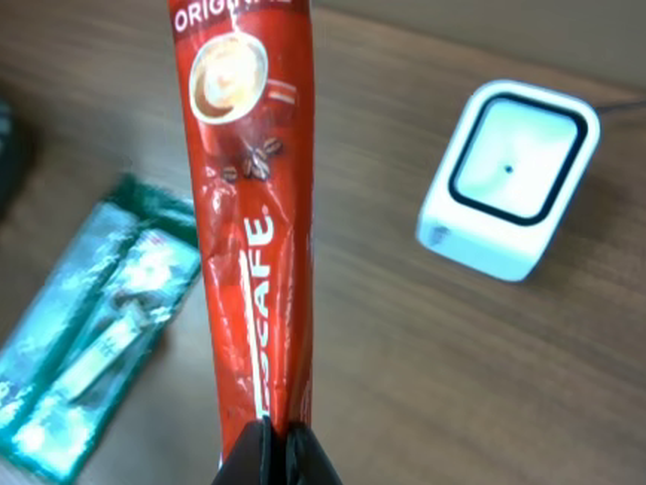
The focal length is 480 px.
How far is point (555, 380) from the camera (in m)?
0.364
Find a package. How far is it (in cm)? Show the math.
Position in the image: (46, 396)
Edge pixels: (9, 459), (170, 195)
Apparent size = sqrt((170 - 9)**2 + (459 - 195)**2) = 309 px
True size ~ 29.1 cm
Depth = focal length * true size / apparent size = 480 * 29.1 / 309 = 45.2 cm
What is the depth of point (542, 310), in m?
0.380
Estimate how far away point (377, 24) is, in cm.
49.1
